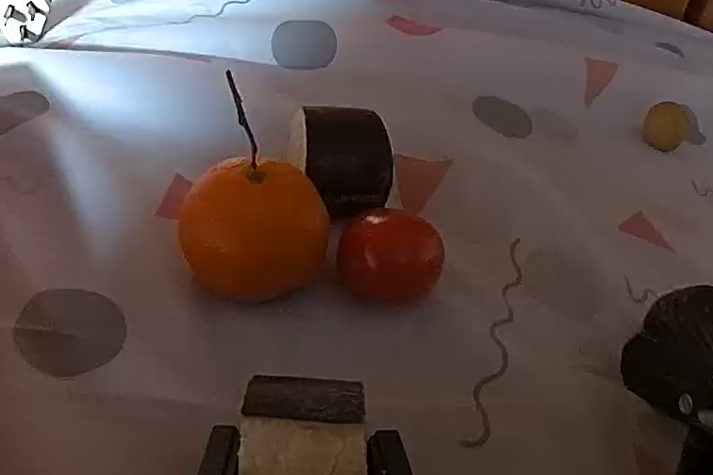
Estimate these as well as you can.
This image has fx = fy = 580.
Jaw opening for the tomato at pixel x=388, y=250 (millimetres)? Answer in JSON. -> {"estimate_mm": 30}
In this picture, how far from the camera is the tomato at pixel x=388, y=250 (millimetres)? Answer in JSON. -> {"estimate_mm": 155}
Determine the physical width of the small orange fruit at pixel x=251, y=228. Report lengths in millimetres. Answer in JSON. -> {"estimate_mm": 40}
What's the spatial distance between the small orange fruit at pixel x=251, y=228 and the tomato at pixel x=388, y=250 (millimetres)? Answer in JSON. -> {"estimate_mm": 38}
Compute the depth of the small orange fruit at pixel x=251, y=228 in camera coordinates. Report lengths in millimetres. Answer in JSON. -> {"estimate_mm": 143}
